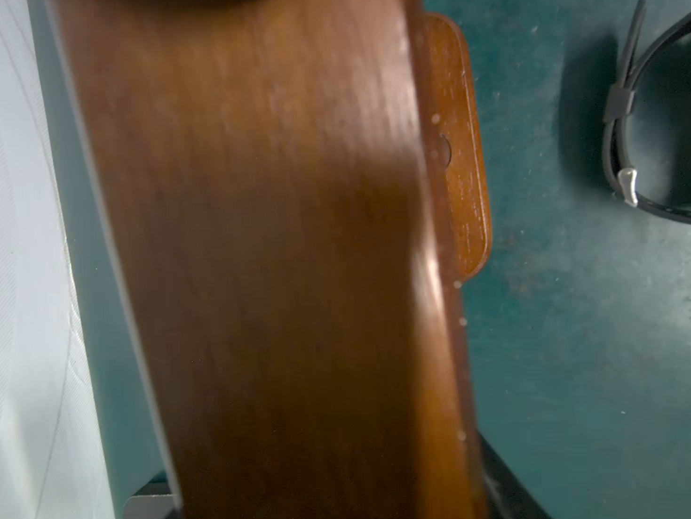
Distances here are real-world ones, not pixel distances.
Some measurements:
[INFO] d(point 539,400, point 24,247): 47 centimetres
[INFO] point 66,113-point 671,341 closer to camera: Point 671,341
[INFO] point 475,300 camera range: 18 centimetres
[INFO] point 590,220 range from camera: 15 centimetres
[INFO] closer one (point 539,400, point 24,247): Point 539,400
